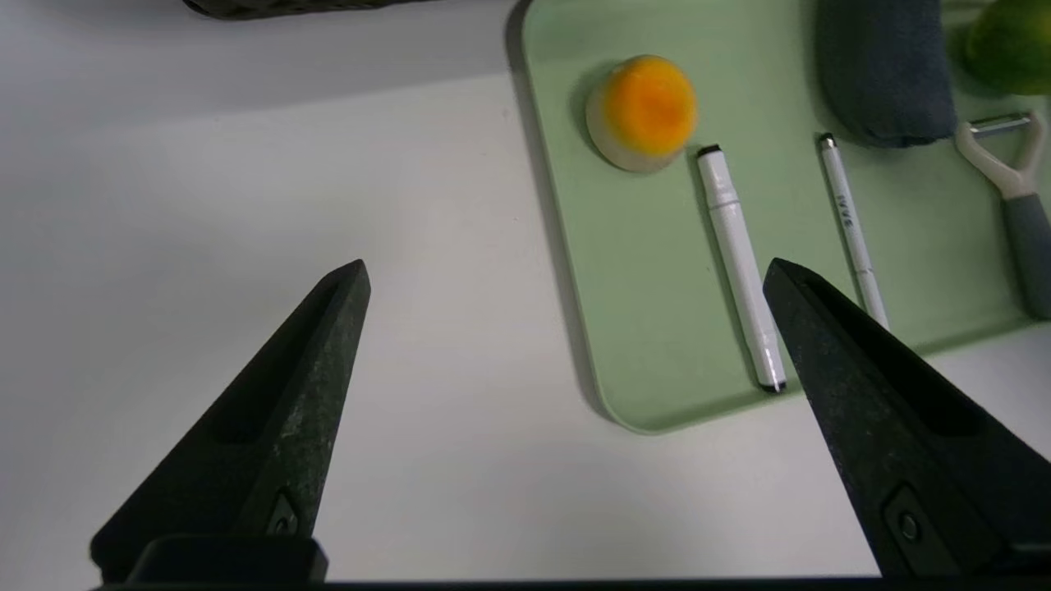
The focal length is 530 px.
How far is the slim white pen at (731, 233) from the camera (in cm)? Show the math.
True size ≈ 15.5 cm
Edges: (707, 148), (777, 392)
Size in the image = sqrt((777 - 707)^2 + (392 - 148)^2) = 254 px
Distance from the camera = focal length * true size / size in the image = 530 * 15.5 / 254 = 32.3 cm
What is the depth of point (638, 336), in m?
0.317
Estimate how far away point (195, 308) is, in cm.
27.8
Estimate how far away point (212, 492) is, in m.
0.066
